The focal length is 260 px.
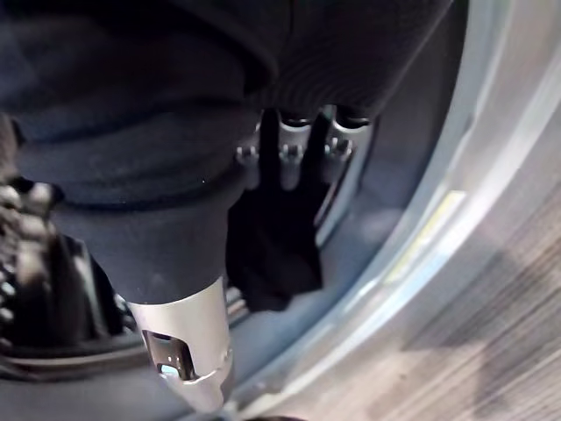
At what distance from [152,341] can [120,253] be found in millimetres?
29

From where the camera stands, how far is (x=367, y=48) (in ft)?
0.230

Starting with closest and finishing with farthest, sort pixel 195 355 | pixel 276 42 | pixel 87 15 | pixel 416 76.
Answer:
pixel 87 15, pixel 276 42, pixel 195 355, pixel 416 76

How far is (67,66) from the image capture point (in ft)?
0.128

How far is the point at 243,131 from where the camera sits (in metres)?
0.066

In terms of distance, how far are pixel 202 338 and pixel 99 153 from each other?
5.9cm

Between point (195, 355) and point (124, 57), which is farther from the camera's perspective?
point (195, 355)

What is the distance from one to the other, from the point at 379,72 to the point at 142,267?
0.277ft

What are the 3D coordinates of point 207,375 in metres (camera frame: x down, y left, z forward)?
(0.053, 0.022, 0.090)

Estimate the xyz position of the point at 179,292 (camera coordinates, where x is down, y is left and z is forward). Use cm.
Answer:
(1.9, 2.5, 7.0)

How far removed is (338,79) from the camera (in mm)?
78

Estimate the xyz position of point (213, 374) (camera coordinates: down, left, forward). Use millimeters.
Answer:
(53, 20, 91)

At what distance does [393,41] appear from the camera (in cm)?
6.9

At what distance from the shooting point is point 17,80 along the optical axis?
0.040 meters

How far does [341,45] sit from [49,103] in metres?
0.064

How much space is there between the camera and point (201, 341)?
82mm

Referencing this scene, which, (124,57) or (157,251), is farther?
(157,251)

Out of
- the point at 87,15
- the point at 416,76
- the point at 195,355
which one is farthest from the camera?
the point at 416,76

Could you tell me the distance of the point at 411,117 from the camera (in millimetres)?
154

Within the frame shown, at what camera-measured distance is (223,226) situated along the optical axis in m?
0.071

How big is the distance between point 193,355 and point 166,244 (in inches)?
1.64

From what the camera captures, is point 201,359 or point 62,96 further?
point 201,359

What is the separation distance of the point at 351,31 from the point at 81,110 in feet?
0.201
